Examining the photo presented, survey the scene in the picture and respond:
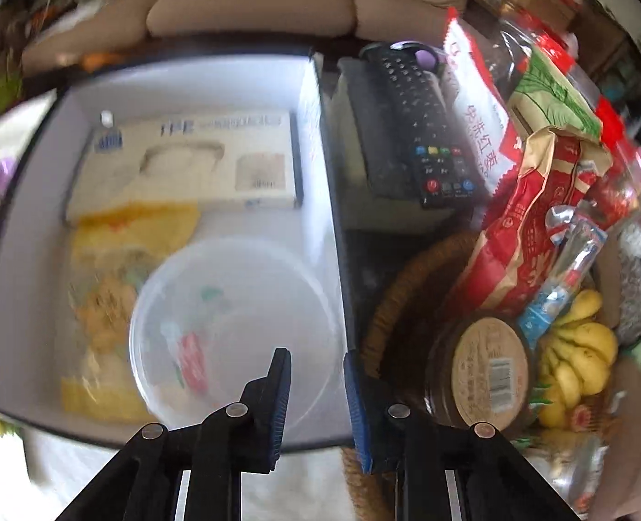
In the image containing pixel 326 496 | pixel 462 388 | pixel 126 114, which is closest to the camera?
pixel 462 388

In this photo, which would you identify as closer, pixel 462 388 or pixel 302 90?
pixel 462 388

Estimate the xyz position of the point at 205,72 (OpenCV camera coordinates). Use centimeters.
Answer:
(-12.2, -20.7, 24.2)

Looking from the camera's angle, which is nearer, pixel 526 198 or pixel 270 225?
pixel 526 198

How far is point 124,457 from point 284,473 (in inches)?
8.34

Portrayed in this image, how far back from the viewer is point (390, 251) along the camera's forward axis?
11.42 inches

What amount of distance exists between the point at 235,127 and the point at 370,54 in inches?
6.96

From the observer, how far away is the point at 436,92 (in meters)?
0.24

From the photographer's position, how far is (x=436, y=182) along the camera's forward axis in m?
0.20

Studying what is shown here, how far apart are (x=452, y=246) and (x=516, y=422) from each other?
0.569 ft

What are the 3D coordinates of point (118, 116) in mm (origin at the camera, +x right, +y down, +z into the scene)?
(-251, -188, 257)

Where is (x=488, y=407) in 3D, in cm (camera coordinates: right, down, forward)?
(12.8, 10.9, 16.7)

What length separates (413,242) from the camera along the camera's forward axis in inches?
11.49

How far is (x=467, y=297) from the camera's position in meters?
0.22

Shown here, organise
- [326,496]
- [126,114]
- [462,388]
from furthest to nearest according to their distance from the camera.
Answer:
[126,114] → [326,496] → [462,388]

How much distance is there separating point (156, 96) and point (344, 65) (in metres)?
0.21

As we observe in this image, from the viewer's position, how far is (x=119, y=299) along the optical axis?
214 mm

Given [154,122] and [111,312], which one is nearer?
[111,312]

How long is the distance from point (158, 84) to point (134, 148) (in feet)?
0.27

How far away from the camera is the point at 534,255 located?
0.618 feet

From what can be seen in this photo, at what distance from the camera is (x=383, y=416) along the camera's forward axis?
0.08 meters

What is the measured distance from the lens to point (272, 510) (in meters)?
0.19

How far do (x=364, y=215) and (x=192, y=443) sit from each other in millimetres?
219
